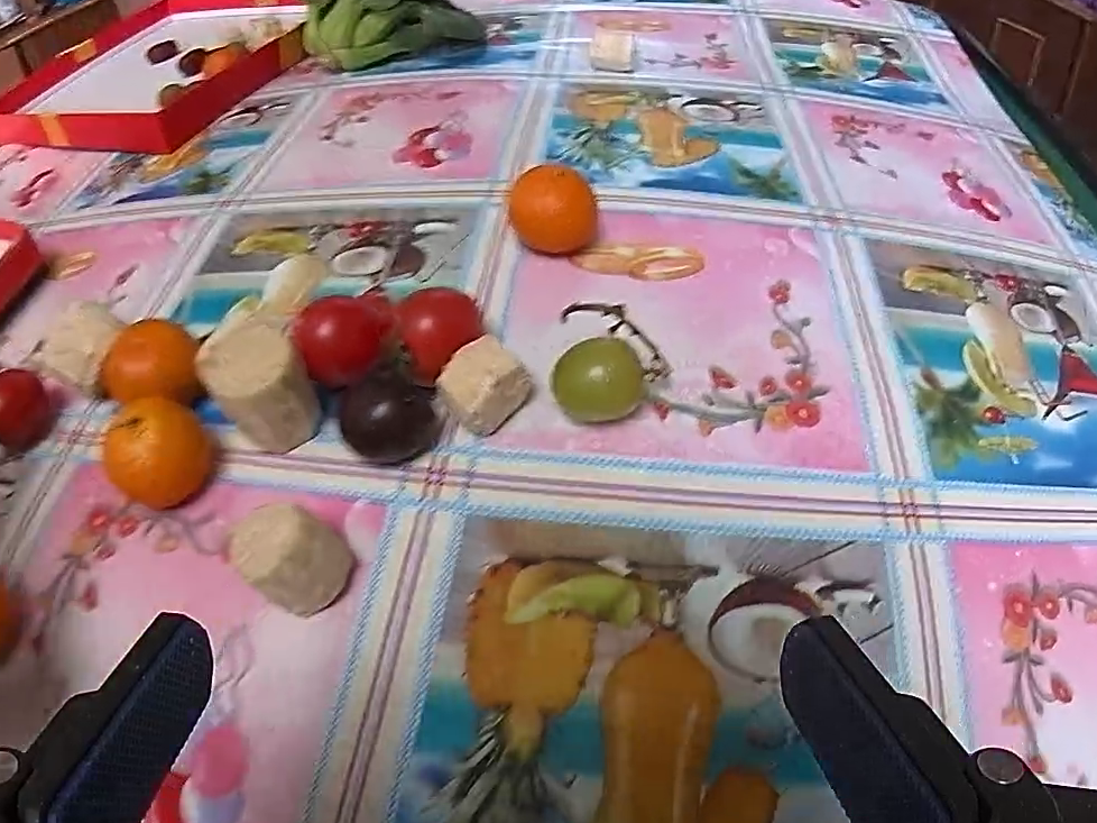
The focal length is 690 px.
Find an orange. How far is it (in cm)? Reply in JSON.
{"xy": [552, 208], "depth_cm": 24.9}
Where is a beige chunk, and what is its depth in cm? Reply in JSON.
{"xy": [284, 548], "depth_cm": 16.5}
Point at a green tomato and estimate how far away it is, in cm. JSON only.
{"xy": [596, 381], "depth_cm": 20.0}
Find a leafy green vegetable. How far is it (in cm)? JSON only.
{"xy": [377, 10], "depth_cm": 40.3}
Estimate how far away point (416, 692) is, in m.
0.16
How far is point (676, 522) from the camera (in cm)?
18.8
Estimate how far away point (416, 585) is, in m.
0.18
